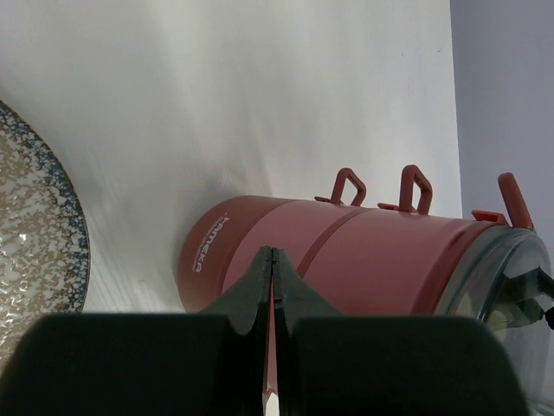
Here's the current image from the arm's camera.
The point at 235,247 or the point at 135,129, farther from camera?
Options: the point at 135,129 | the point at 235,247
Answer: the point at 135,129
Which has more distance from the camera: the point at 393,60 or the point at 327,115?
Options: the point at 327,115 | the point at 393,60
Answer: the point at 393,60
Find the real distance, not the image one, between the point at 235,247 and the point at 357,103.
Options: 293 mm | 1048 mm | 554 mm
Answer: 293 mm
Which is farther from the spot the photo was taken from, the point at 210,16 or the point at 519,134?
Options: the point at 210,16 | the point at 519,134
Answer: the point at 519,134
